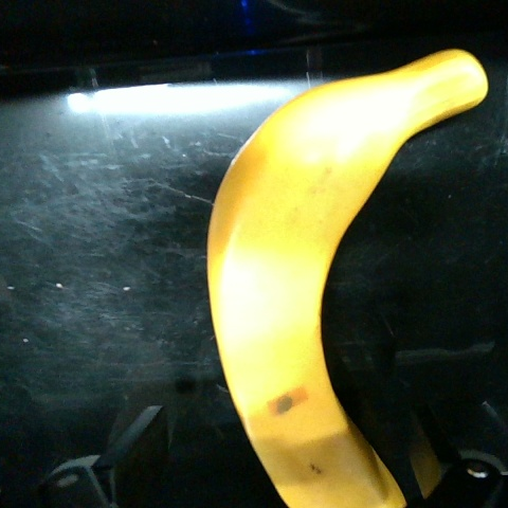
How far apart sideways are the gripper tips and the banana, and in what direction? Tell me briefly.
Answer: 0.9 centimeters right, approximately.
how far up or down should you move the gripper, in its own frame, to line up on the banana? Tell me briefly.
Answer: Moving 9.1 centimeters up aligns it.
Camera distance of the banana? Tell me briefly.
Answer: Close to 10.8 centimeters.
